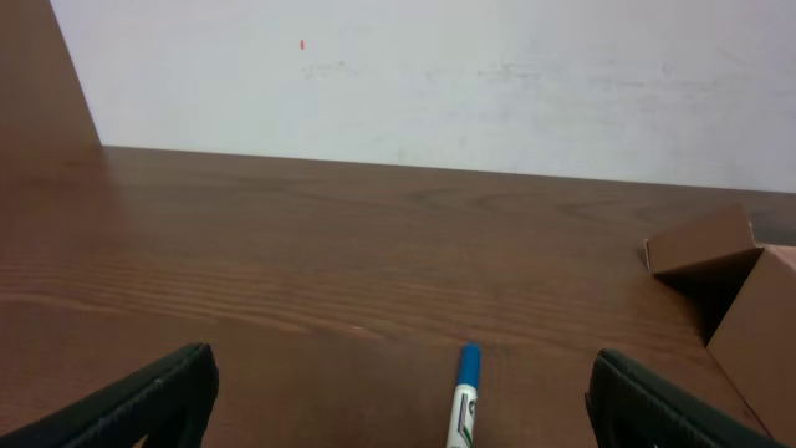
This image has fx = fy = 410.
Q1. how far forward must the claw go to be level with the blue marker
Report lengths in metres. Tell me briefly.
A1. Close to 0.120 meters.

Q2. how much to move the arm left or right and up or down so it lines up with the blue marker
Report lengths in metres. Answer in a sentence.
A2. Shift it 0.043 meters right and 0.146 meters down.

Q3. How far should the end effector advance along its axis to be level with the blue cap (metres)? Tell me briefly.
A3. Estimated 0.162 meters.

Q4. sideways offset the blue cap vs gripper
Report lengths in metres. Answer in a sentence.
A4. My estimate is 0.053 meters right.

